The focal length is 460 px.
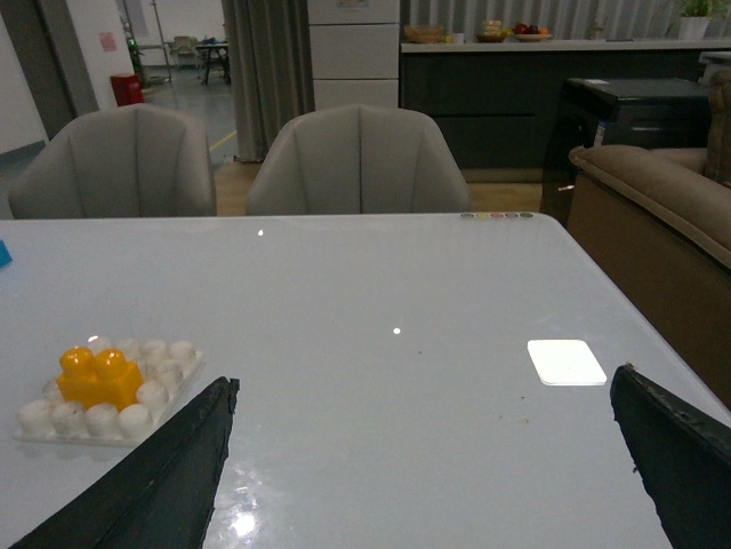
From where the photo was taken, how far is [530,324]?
574 millimetres

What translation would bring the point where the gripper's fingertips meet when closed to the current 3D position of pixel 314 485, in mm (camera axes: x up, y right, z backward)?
(-148, -50, -276)

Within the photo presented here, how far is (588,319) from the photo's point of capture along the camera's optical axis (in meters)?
0.579

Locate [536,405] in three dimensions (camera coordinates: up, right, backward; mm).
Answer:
(-125, 170, -451)

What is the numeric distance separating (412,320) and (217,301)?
0.271m

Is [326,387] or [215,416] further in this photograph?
[326,387]

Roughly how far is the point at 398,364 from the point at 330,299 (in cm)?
16.4

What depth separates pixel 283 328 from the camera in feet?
1.877

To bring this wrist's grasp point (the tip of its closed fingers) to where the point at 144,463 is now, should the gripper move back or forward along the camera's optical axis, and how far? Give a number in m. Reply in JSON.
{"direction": "back", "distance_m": 0.028}

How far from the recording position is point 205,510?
86mm

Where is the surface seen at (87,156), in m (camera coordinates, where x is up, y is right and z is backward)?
(0.279, -0.626, -1.013)

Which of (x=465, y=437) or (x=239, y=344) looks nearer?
(x=465, y=437)

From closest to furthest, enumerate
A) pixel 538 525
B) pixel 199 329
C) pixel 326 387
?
pixel 538 525 → pixel 326 387 → pixel 199 329

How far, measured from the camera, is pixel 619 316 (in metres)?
0.586

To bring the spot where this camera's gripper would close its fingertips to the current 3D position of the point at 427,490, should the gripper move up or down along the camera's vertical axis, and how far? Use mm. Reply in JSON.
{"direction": "down", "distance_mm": 150}

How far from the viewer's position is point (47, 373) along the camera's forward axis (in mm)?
501

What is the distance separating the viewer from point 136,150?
1003 millimetres

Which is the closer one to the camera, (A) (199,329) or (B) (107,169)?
(A) (199,329)

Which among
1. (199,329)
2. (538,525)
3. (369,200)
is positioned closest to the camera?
(538,525)

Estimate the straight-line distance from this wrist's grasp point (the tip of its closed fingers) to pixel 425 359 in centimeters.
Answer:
42.5

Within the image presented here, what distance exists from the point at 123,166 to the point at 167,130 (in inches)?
5.26

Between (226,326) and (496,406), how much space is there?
0.337 meters

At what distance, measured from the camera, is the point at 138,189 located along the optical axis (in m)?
1.019

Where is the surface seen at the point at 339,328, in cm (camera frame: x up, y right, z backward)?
(-6.1, -3.3, -57.2)

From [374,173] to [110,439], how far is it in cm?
74.5

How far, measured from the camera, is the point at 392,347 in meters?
0.538

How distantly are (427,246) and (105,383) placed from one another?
20.63 inches
